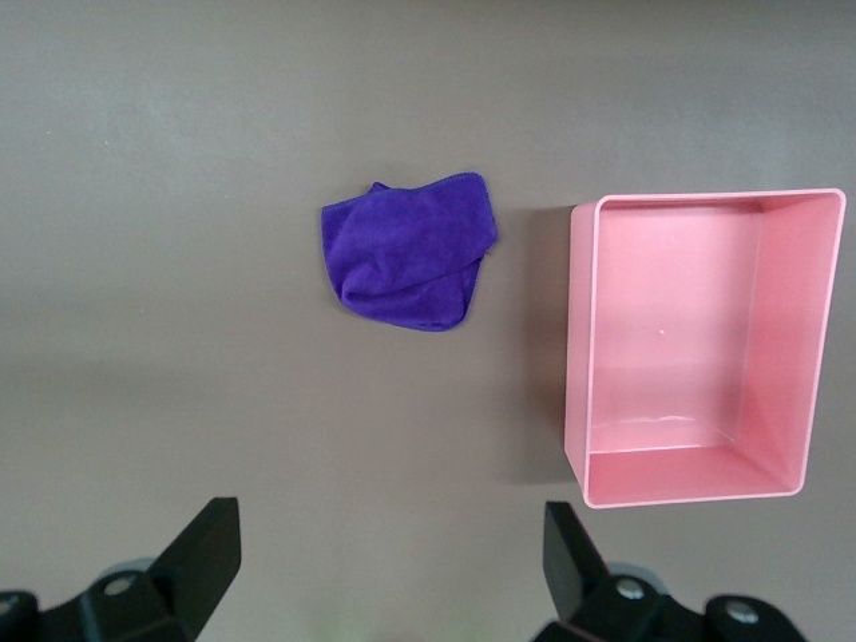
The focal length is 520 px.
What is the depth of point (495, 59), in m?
0.531
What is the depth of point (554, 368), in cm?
60.9
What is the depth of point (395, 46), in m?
0.523
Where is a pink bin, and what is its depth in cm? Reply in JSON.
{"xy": [702, 290], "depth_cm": 59.5}
